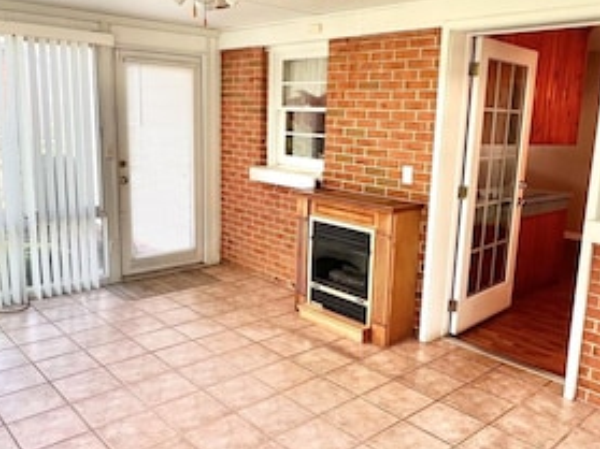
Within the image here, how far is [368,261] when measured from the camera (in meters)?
3.76

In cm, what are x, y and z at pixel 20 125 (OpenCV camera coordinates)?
(-211, -74, 419)

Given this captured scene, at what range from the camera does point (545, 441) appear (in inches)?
105

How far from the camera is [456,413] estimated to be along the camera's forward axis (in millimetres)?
2900

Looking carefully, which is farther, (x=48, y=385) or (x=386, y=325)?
(x=386, y=325)

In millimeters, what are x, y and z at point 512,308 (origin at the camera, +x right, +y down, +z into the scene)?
(1789, 706, 4544)

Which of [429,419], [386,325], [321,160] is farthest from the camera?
[321,160]

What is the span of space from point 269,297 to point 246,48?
2.28m

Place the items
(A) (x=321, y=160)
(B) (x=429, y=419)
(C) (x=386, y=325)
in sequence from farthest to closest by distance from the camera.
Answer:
(A) (x=321, y=160) > (C) (x=386, y=325) > (B) (x=429, y=419)

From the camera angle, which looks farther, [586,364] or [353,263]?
[353,263]

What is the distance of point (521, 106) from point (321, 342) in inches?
91.1

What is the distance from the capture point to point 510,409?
2.95m

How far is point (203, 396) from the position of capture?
9.88 feet

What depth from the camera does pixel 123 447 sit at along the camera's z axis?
256 cm

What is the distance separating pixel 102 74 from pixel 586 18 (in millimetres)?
3558

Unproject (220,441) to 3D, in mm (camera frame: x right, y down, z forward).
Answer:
(-374, 1035, 2610)

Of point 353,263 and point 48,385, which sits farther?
point 353,263

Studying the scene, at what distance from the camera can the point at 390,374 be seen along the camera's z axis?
3.32m

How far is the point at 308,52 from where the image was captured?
4605mm

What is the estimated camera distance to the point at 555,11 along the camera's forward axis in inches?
116

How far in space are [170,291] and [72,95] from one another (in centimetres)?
179

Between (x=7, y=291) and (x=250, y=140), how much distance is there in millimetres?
2397

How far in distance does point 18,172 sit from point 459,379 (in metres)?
3.50
